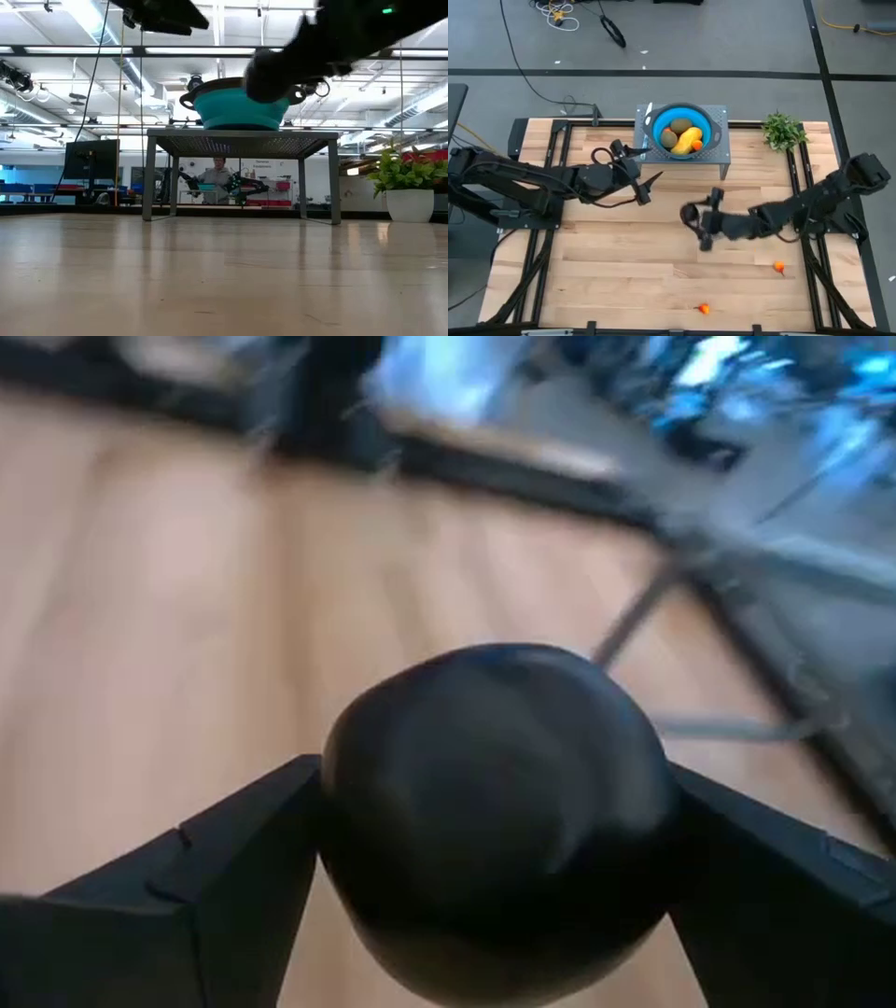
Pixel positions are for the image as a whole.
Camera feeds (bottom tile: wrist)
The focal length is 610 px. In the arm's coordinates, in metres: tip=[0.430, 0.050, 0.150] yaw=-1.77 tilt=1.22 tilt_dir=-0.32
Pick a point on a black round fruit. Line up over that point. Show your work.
Black round fruit: pixel (494, 806)
Spot straight below the gripper: (494, 779)
Error right in the image: about -0.010 m
Error up in the image: about -0.021 m
Image right, in the arm's axes = (cos(yaw), sin(yaw)) = (cos(-1.77), sin(-1.77)) = (-0.198, -0.980)
Image up, in the arm's axes = (-sin(yaw), cos(yaw)) = (0.980, -0.198)
Move = error right * image right + error up * image up = -0.010 * (-0.198, -0.980) + (-0.021) * (0.980, -0.198) = (-0.019, 0.014) m
New position = tip + move = (0.430, 0.050) + (-0.019, 0.014) = (0.411, 0.064) m
Length of the move = sqrt((-0.019)^2 + 0.014^2) = 0.024 m
Lined up already (within 0.02 m)? 0.024 >= 0.02, so no
